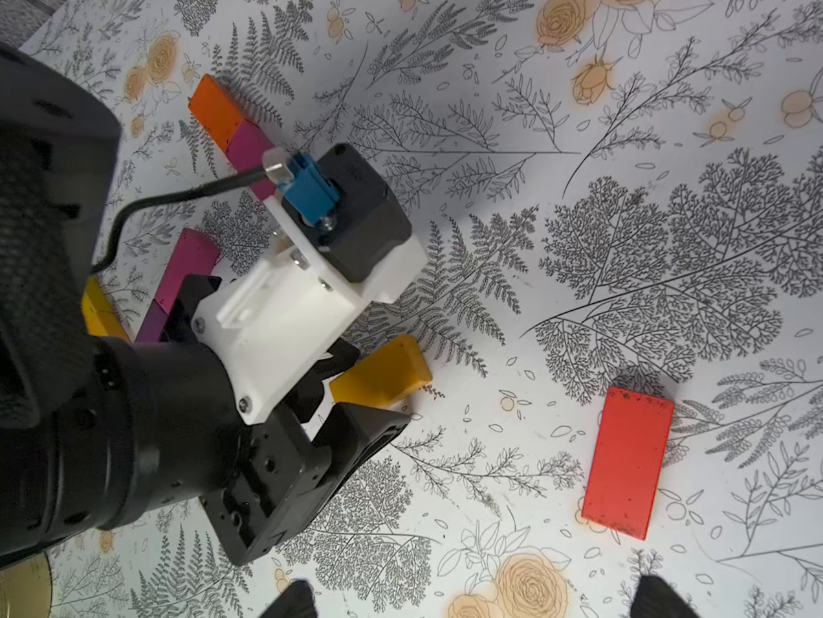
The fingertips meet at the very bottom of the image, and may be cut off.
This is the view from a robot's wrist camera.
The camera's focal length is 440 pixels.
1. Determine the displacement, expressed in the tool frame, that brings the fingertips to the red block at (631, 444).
Right by 72 millimeters, then down by 35 millimeters, then forward by 98 millimeters.
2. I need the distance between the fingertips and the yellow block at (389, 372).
Approximately 169 millimeters.
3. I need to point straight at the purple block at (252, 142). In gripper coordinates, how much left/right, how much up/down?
Left by 157 millimeters, then up by 76 millimeters.
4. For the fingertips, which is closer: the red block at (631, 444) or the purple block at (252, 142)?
The red block.
